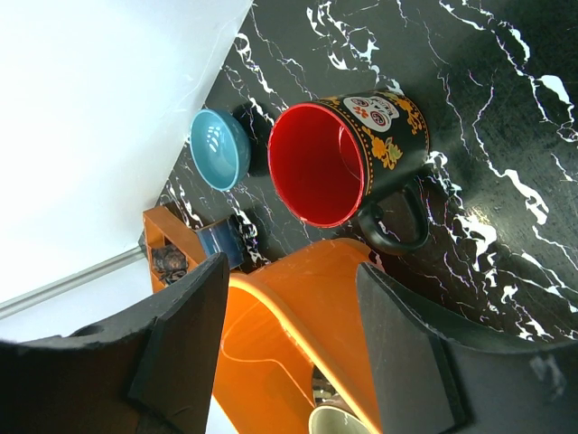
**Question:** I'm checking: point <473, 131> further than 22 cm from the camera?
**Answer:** Yes.

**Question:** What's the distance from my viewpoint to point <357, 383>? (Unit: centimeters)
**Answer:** 27.8 cm.

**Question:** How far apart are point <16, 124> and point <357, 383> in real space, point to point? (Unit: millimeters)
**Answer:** 436 mm.

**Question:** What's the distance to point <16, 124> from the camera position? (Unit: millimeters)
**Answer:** 382 mm.

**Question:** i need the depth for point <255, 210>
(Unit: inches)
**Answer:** 22.0 in.

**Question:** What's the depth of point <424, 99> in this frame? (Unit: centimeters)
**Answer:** 32.0 cm.

